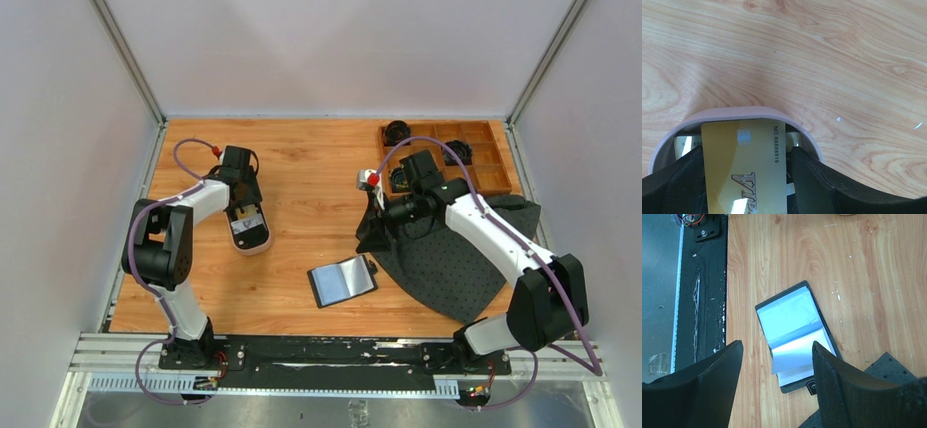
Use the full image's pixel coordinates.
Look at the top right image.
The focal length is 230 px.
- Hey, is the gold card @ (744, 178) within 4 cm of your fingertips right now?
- Yes.
